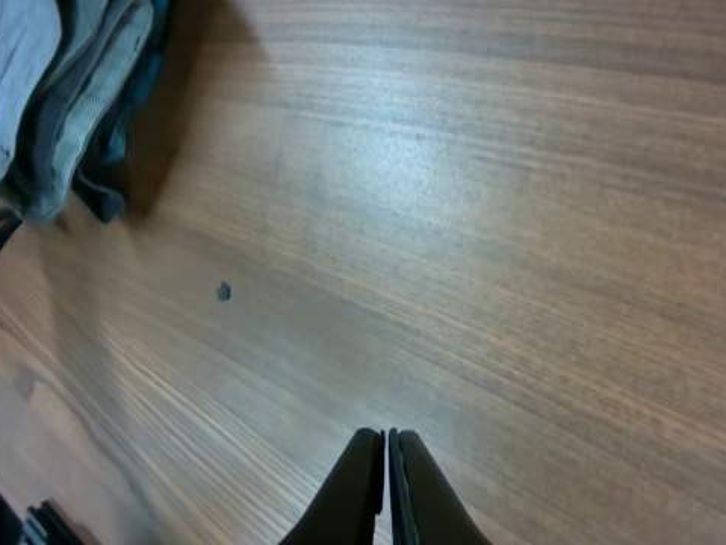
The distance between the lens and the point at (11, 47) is 34.8cm.
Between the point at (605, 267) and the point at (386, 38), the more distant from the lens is the point at (386, 38).
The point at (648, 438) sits 21.6cm from the camera.
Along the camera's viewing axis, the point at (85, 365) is 48.5cm out.
